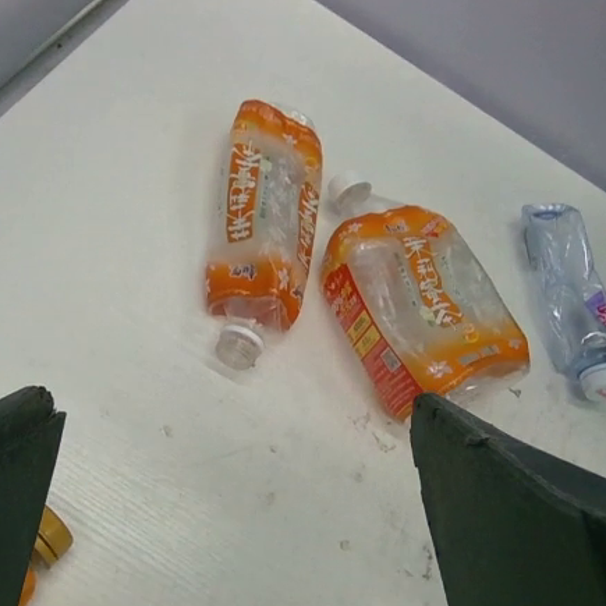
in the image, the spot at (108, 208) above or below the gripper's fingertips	Above.
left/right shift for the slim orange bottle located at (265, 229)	Right by 0.5in.
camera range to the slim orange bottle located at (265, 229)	16.1in.
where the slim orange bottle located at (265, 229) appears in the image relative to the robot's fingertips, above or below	Above.
